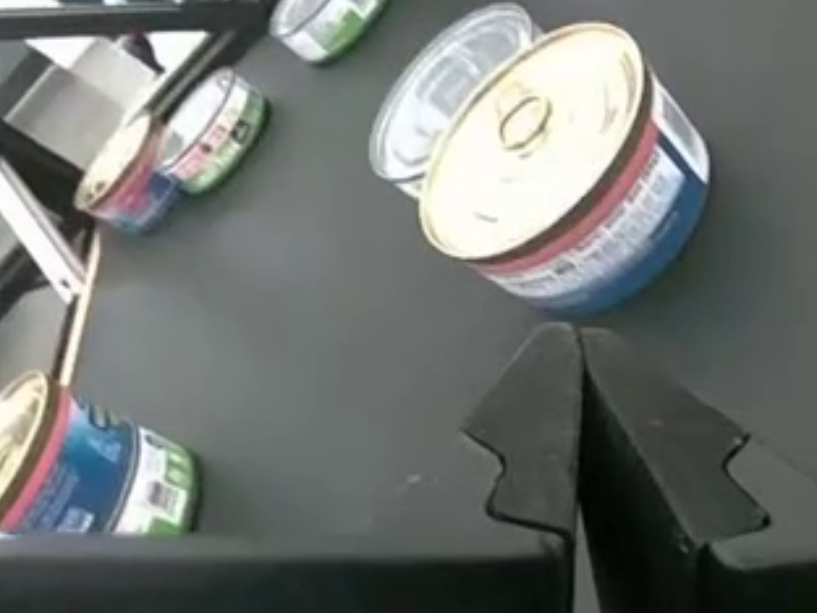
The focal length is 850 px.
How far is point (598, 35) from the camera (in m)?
0.263
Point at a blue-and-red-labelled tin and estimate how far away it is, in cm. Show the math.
Pixel: (564, 189)
Endpoints: (479, 269), (661, 87)
Span in pixels = √((661 − 479)² + (269 − 87)²) = 257 px
Physical span ≈ 7.2 cm
Depth = focal length × physical span / span in pixels = 850 × 7.2 / 257 = 23.8 cm
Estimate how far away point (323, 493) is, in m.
0.302
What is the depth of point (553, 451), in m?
0.070
